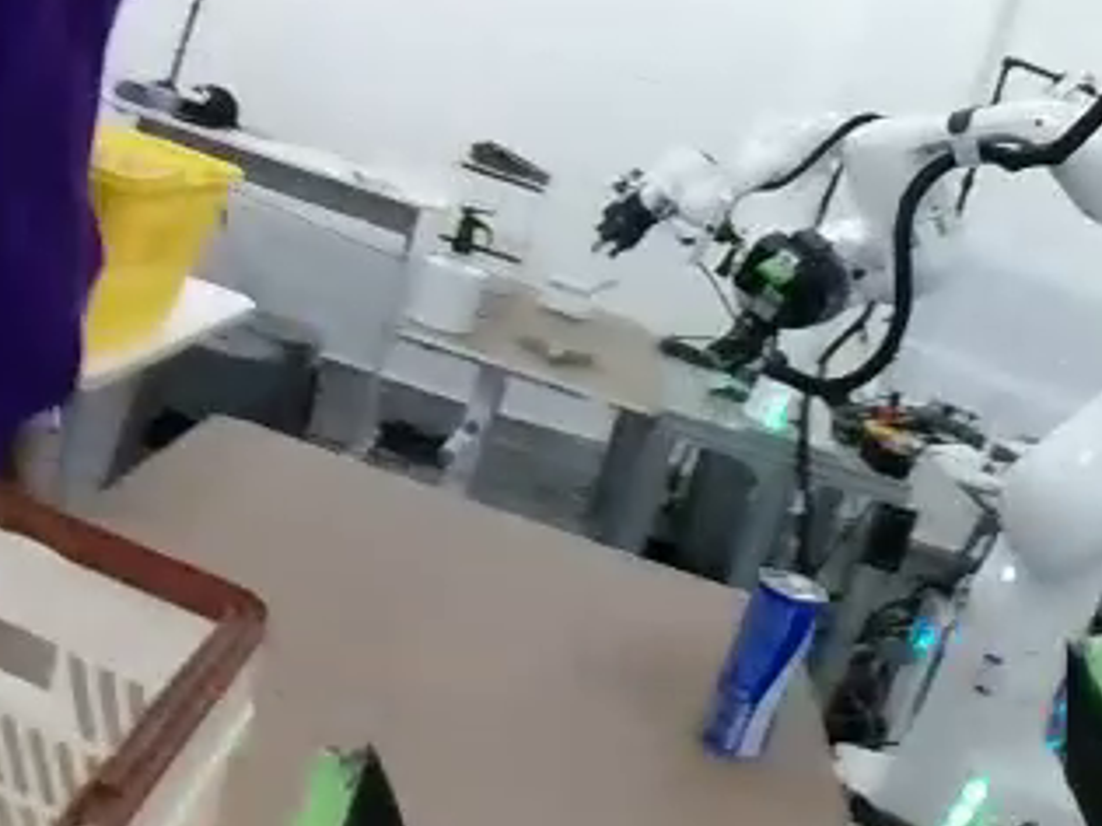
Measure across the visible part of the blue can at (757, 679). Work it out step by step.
Real size ≈ 14.0 cm
Edge pixels: (725, 757), (800, 576)
Size in the image = √((800 − 725)² + (757 − 576)²) = 196 px
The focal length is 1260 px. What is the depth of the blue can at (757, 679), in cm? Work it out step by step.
Distance = focal length × real size / size in the image = 1260 × 14.0 / 196 = 90.0 cm
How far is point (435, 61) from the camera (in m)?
4.480
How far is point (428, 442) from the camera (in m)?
4.354
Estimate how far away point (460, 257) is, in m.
2.902
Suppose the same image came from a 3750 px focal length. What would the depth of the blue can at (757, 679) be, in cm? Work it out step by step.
Distance = focal length × real size / size in the image = 3750 × 14.0 / 196 = 267.9 cm
